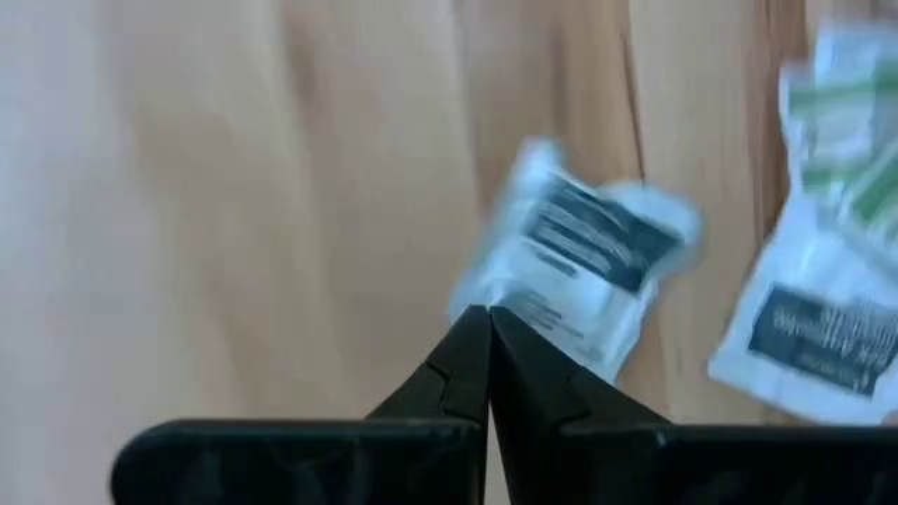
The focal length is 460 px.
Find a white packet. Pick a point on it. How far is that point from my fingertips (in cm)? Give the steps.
Where the fingertips would meet: at (494, 335), depth ≈ 11.0 cm
White packet: at (581, 247), depth ≈ 12.2 cm
Forward = object depth - fingertip depth = 12.2 - 11.0 = 1.2 cm
Right of the fingertips ≈ 2.4 cm
Down from the fingertips ≈ -2.1 cm
Total distance = √(forward² + right² + down²) = √(1.2² + 2.4² + (-2.1)²) = 3.4 cm
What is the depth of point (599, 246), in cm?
12.2
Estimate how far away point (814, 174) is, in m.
0.118
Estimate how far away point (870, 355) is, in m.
0.122
